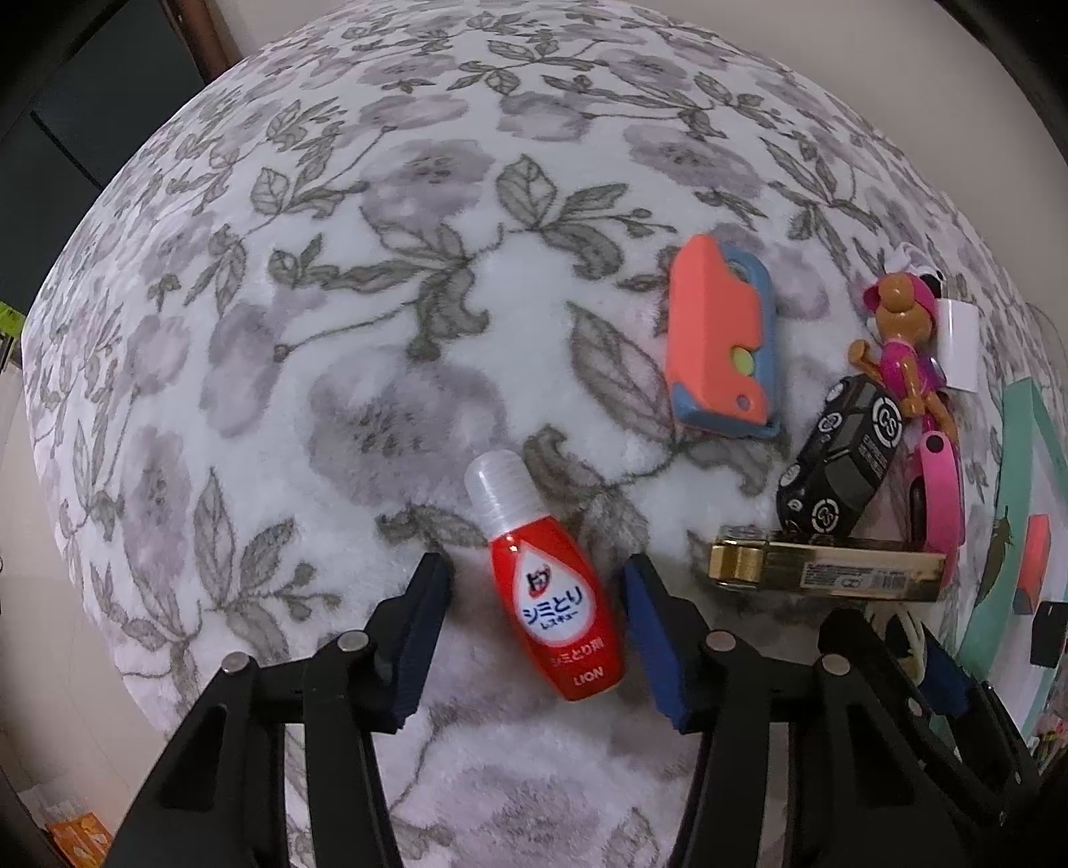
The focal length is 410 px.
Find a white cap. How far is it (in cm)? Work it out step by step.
Location: (506, 499)
Edges: (485, 452), (518, 528)
Size in pixels = √((518 - 485)² + (528 - 452)²) = 83 px
True size ≈ 2.5 cm
Depth = focal length × true size / size in pixels = 410 × 2.5 / 83 = 12.3 cm
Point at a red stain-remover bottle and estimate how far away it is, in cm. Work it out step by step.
Location: (551, 591)
Edges: (500, 596), (581, 552)
Size in pixels = √((581 - 500)² + (596 - 552)²) = 92 px
True size ≈ 2.6 cm
Depth = focal length × true size / size in pixels = 410 × 2.6 / 92 = 11.6 cm
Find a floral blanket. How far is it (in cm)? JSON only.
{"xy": [394, 251], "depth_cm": 14.6}
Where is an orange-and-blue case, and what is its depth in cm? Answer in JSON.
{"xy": [721, 296], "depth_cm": 12.0}
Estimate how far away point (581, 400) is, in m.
0.14
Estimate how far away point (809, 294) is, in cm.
14.4
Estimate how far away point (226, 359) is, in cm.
13.8
